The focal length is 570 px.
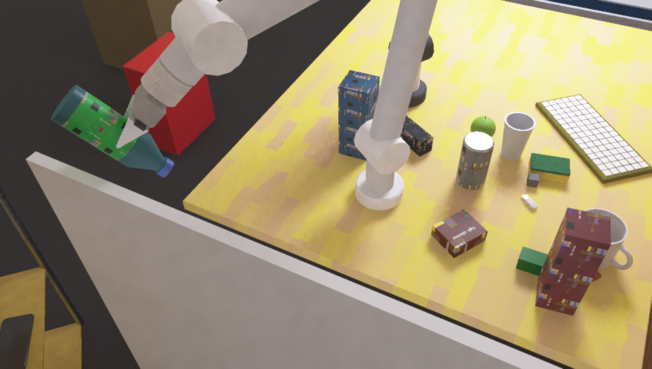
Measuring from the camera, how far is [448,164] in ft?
4.403

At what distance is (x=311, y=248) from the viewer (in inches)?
46.23

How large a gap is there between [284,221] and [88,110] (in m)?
0.525

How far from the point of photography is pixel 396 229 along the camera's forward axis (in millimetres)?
1205

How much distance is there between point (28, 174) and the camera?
2273 millimetres

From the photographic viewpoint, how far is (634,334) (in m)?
1.019

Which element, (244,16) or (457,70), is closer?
(244,16)

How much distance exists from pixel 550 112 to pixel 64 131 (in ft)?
6.523

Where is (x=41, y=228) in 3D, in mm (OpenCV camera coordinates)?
(-1041, 162, 2071)

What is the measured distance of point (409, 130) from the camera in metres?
1.364

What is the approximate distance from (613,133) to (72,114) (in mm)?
1206

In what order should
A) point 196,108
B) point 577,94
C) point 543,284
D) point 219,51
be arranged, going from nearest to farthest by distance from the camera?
point 219,51
point 543,284
point 577,94
point 196,108

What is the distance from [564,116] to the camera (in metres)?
1.429

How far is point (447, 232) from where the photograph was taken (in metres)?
1.155

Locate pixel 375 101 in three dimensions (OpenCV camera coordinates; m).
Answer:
(0.112, -0.189, 1.282)

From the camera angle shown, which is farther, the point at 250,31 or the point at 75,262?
the point at 75,262

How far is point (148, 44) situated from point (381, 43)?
1.301 metres
